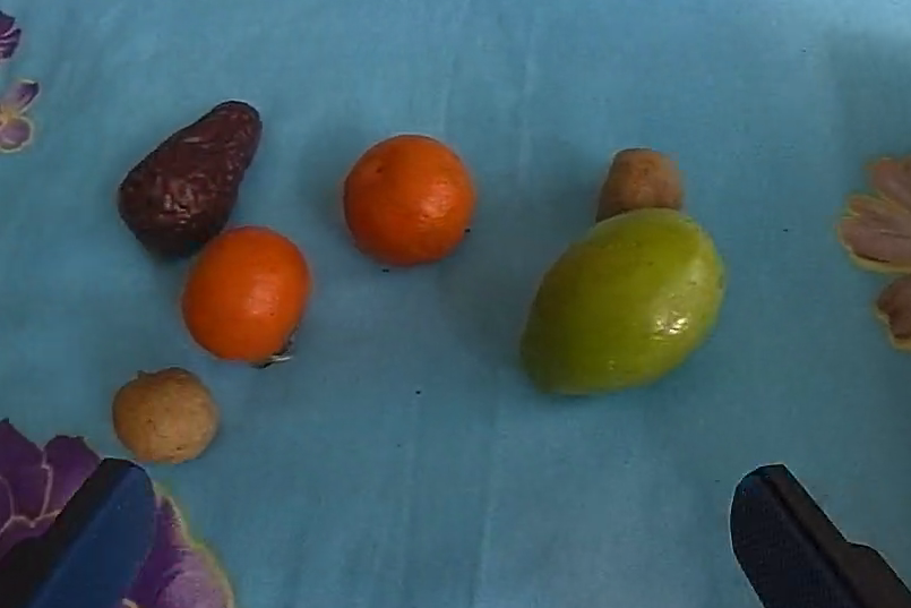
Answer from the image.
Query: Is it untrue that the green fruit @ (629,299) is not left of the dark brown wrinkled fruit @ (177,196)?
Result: no
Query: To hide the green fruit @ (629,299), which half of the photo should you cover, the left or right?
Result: right
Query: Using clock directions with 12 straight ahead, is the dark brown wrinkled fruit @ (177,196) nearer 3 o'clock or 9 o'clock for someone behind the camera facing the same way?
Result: 9 o'clock
